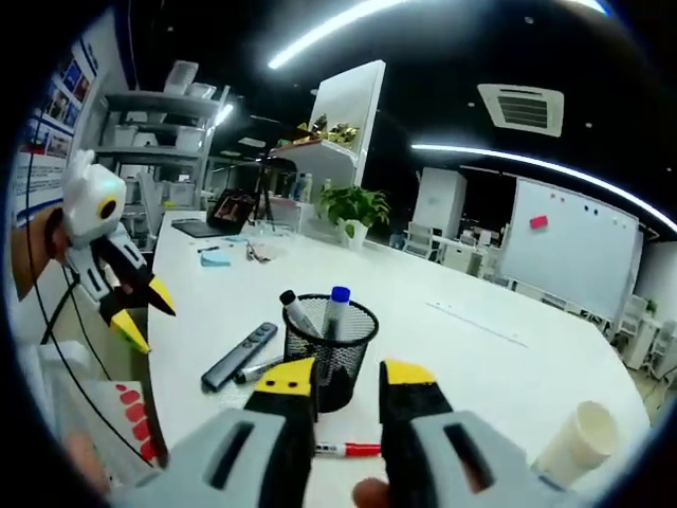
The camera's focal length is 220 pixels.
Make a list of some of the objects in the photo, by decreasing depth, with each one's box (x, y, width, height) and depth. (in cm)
- green potted plant: [321, 185, 69, 66]; 100.1 cm
- laptop: [171, 189, 84, 49]; 93.2 cm
- blue sticky note: [201, 250, 30, 17]; 51.2 cm
- dark gray remote control: [201, 323, 77, 69]; 19.5 cm
- black mesh pen holder: [282, 294, 97, 119]; 16.7 cm

